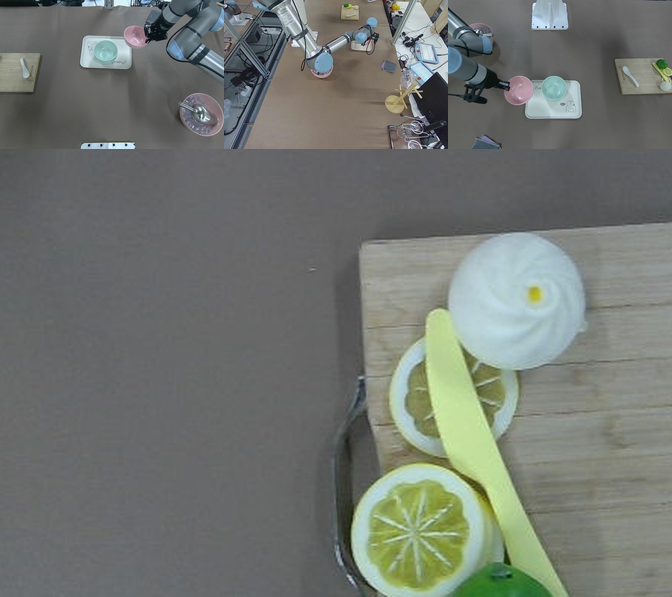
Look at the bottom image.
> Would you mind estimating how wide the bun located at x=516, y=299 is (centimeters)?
5.7cm
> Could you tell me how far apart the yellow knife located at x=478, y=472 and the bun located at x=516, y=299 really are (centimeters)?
8.1cm
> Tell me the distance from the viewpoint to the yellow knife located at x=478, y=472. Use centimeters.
31.4cm
